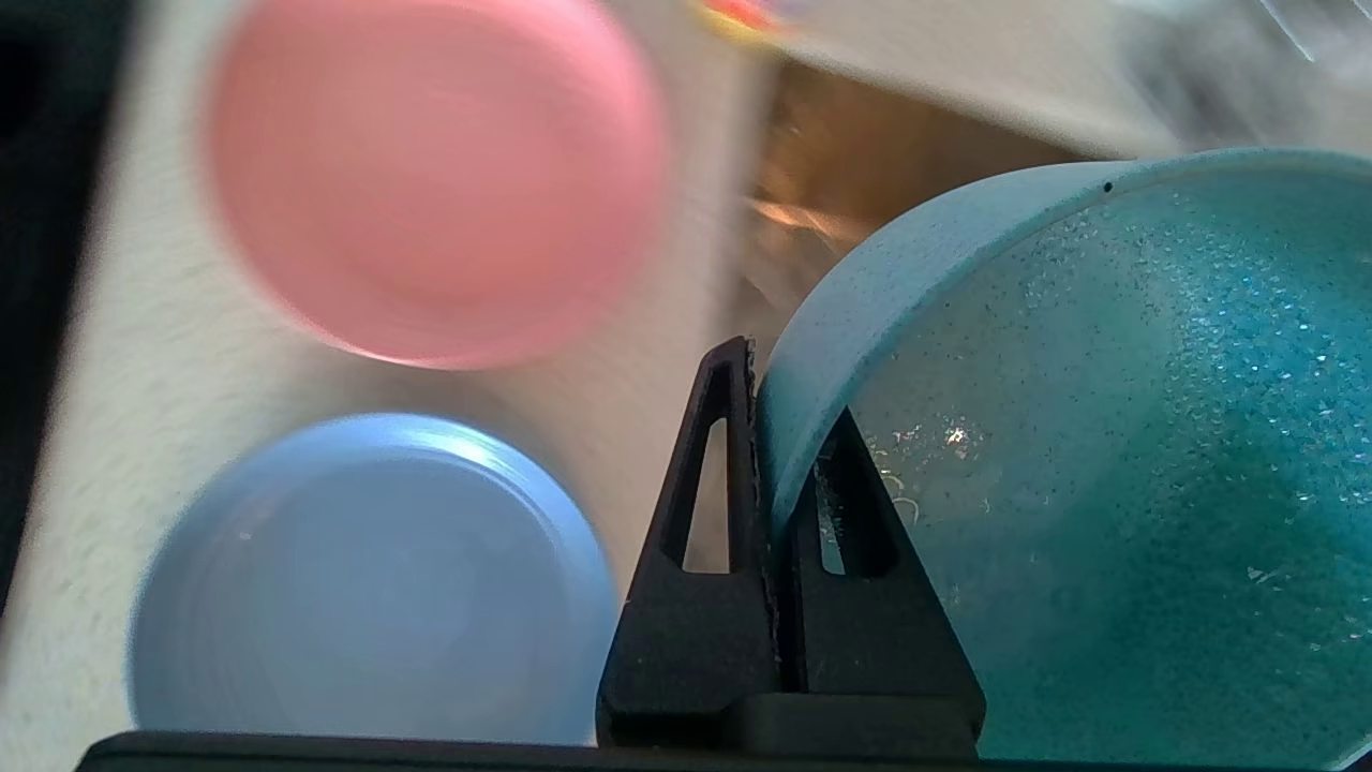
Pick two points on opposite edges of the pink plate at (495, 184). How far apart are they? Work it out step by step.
True span ≈ 21.9 cm
Endpoints: (205, 184), (667, 184)
Span in pixels = 667 − 205 = 462 px
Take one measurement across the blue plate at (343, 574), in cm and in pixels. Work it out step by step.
True span ≈ 20.3 cm
Endpoints: (149, 567), (615, 584)
Span in pixels = √((615 − 149)² + (584 − 567)²) = 466 px
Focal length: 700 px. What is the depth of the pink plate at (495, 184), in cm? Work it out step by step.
Depth = focal length × true span / span in pixels = 700 × 21.9 / 462 = 33.2 cm
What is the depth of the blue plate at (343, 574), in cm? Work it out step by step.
Depth = focal length × true span / span in pixels = 700 × 20.3 / 466 = 30.5 cm
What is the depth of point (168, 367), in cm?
32.1
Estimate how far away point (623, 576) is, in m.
0.35
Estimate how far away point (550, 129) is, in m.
0.36
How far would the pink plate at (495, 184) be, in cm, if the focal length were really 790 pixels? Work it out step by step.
Depth = focal length × true span / span in pixels = 790 × 21.9 / 462 = 37.4 cm
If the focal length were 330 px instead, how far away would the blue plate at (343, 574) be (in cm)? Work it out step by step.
Depth = focal length × true span / span in pixels = 330 × 20.3 / 466 = 14.4 cm
